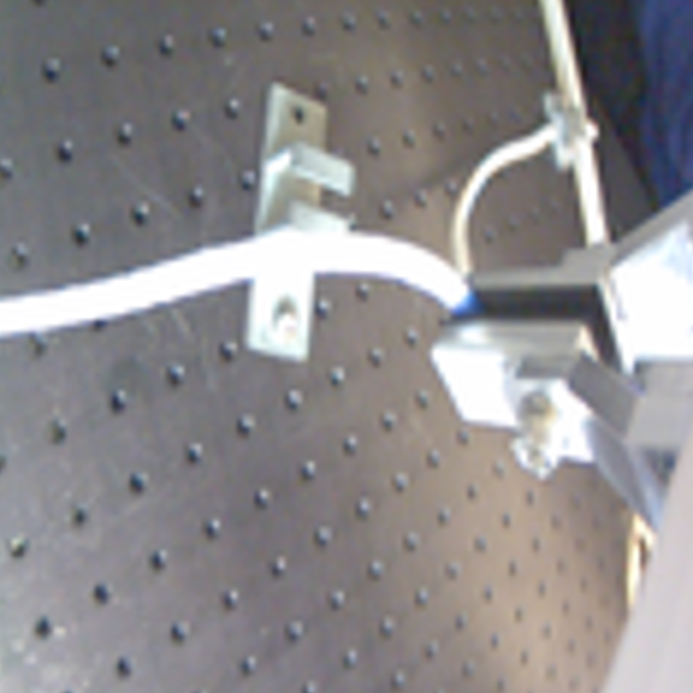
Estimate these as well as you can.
- How far away does the surface at 251,293 sit from the point where this was shot?
A: 12.2 centimetres B: 26.0 centimetres C: 5.7 centimetres D: 2.7 centimetres
- B
- the surface at 684,162 vs the surface at 127,678, which is further away
A: the surface at 684,162 B: the surface at 127,678
- A
- What is the distance between the surface at 684,162 and the surface at 174,97, measured point to point?
A: 134.1 centimetres B: 63.4 centimetres C: 30.0 centimetres
- B
- The surface at 251,293 is how far from the surface at 121,115?
A: 3.6 centimetres B: 5.3 centimetres C: 7.8 centimetres D: 2.5 centimetres
- C
- If I'm looking through this camera, how far away is the surface at 151,382?
A: 102.9 centimetres B: 11.1 centimetres C: 48.9 centimetres D: 23.3 centimetres
- D
- Give me the direct distance from the surface at 151,382 to the surface at 239,660.
A: 17.2 centimetres B: 3.1 centimetres C: 9.7 centimetres D: 5.5 centimetres
- C
